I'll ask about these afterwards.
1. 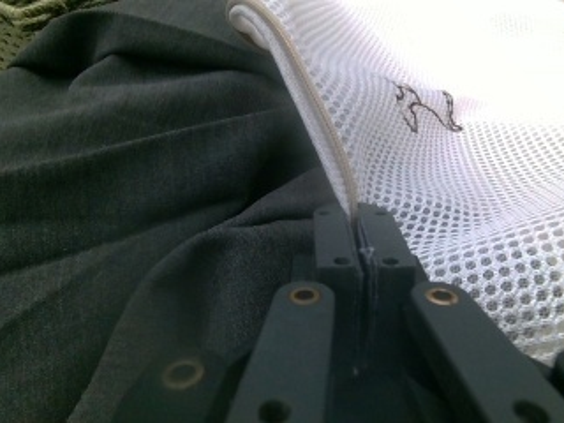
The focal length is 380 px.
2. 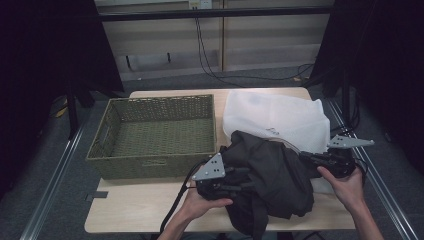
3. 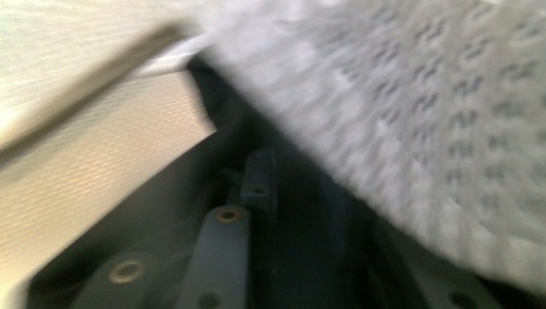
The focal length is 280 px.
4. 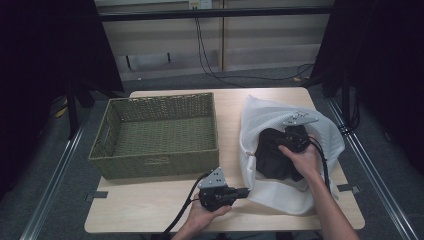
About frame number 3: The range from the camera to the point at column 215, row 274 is 5.2 centimetres.
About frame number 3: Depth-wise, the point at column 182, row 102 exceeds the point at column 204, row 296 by 16.9 centimetres.
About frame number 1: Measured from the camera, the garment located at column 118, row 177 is 13.9 centimetres away.
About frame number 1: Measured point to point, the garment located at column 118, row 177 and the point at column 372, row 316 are 10.2 centimetres apart.
